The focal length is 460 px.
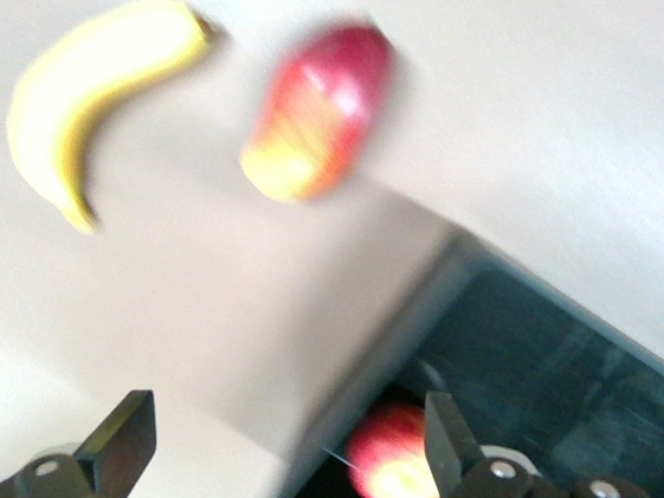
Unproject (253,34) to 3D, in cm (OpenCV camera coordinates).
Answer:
(-5.3, -14.6, 30.9)

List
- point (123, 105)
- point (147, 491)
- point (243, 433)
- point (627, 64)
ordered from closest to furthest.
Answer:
point (627, 64) < point (123, 105) < point (243, 433) < point (147, 491)

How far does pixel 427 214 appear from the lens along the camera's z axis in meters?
0.326

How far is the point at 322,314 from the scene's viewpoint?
361mm

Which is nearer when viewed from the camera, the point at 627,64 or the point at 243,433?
the point at 627,64

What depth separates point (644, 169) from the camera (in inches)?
11.73

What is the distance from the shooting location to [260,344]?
37.8cm

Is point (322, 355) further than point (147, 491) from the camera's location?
No

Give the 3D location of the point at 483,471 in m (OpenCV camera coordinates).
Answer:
(0.035, 0.051, 0.106)

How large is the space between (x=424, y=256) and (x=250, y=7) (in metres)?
0.210

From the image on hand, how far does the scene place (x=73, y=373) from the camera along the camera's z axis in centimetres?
41.6

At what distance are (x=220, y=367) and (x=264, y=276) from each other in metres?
0.095

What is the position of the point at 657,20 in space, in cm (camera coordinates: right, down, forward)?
(19.3, -13.5, 27.4)

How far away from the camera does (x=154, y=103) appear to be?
33.2cm

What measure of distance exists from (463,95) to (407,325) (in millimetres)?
170

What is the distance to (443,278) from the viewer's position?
33.8 cm

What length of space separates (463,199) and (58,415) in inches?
16.59

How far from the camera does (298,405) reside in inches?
15.33

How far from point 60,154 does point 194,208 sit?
101mm

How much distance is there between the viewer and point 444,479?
0.419 ft

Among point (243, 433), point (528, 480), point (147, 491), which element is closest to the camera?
point (528, 480)

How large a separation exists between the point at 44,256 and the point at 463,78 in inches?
14.29

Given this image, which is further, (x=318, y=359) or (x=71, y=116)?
(x=318, y=359)
